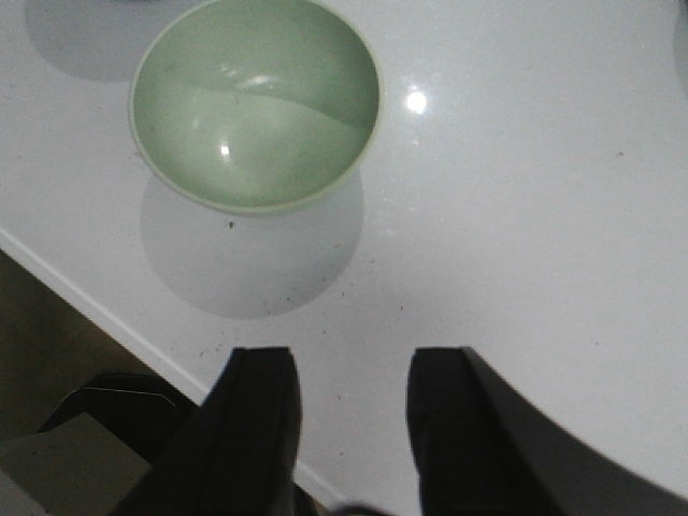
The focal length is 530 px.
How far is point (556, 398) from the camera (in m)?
0.293
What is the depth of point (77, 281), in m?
0.315
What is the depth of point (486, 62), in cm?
35.5
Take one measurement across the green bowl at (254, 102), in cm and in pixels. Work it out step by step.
Physical size ≈ 12.8 cm
Edges: (130, 106), (377, 106)
Size in pixels = 377 − 130 = 247 px
